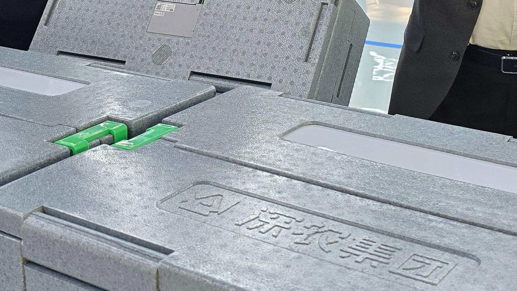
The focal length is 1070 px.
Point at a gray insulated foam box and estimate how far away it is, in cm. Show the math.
Position in the image: (209, 23)
Endpoints: (49, 4), (363, 44)
Apparent size = √((363 - 49)² + (44 - 4)²) = 317 px
Actual size ≈ 49.4 cm
Depth = focal length × actual size / apparent size = 1070 × 49.4 / 317 = 166.7 cm
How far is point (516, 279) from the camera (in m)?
1.028
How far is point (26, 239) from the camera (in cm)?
113.8
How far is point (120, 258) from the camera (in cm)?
107.7
